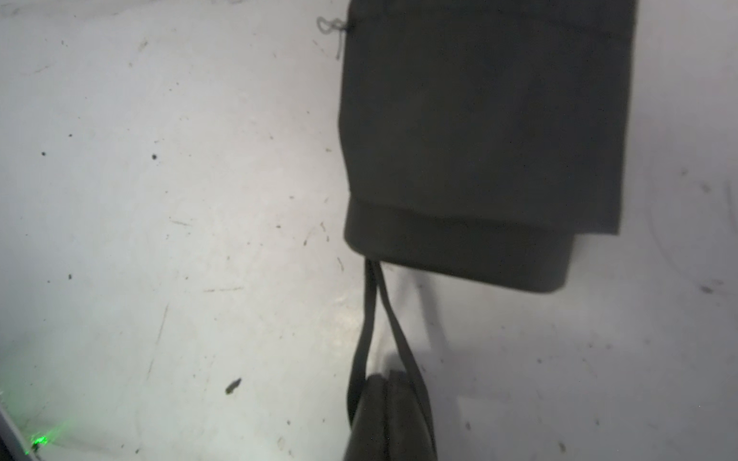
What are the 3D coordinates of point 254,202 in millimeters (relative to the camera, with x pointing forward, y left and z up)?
(117, 40, 10)

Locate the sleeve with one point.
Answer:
(488, 76)

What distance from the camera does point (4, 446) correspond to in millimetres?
155

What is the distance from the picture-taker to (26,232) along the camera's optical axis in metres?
0.16

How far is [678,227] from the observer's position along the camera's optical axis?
0.253ft

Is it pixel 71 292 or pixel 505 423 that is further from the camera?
pixel 71 292

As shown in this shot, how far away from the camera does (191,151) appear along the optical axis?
0.13 meters

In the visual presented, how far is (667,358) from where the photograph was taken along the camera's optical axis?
7.8cm

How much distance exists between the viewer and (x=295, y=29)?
0.11 metres

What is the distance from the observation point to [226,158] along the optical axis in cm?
12.1

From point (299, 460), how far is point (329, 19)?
138mm

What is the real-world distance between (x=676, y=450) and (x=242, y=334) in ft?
0.41

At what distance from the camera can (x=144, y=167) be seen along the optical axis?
13.4cm

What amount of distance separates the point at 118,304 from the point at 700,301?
0.19 metres

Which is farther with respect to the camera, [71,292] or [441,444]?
[71,292]

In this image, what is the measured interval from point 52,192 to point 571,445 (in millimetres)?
217

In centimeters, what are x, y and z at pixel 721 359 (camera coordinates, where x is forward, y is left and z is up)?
(7.4, -8.4, -2.9)

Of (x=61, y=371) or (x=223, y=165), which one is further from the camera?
(x=61, y=371)
